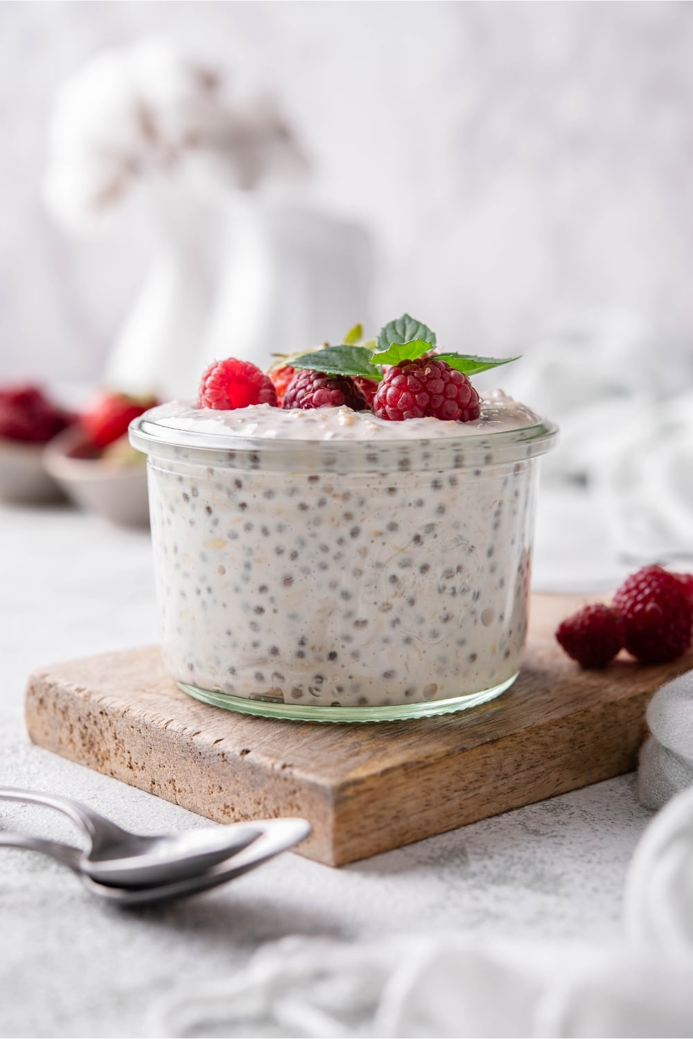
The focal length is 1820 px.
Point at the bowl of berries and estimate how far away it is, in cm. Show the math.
Position in the image: (345, 530)
Edges: (158, 598), (554, 440)
Size in pixels = √((554 - 158)² + (598 - 440)²) = 426 px
True size ≈ 8.7 cm
Distance from the camera = focal length × true size / size in pixels = 1820 × 8.7 / 426 = 37.2 cm
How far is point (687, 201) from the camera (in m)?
0.751
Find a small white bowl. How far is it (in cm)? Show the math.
Position in the image: (98, 480)
Edges: (47, 444), (149, 517)
Size in pixels = √((149 - 47)² + (517 - 444)²) = 125 px
True size ≈ 4.2 cm
Distance from the camera = focal length × true size / size in pixels = 1820 × 4.2 / 125 = 61.2 cm
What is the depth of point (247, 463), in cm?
36.7
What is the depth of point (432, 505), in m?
0.368
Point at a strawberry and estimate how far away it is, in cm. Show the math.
Position in the image: (112, 417)
Edges: (85, 433), (155, 397)
Size in pixels = √((155 - 85)² + (433 - 397)²) = 79 px
True size ≈ 2.7 cm
Distance from the camera = focal length × true size / size in pixels = 1820 × 2.7 / 79 = 62.2 cm
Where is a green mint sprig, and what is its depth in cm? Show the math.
Position in the image: (389, 351)
Edges: (292, 357), (516, 357)
Size in pixels = 516 - 292 = 224 px
True size ≈ 4.7 cm
Distance from the camera = focal length × true size / size in pixels = 1820 × 4.7 / 224 = 38.2 cm
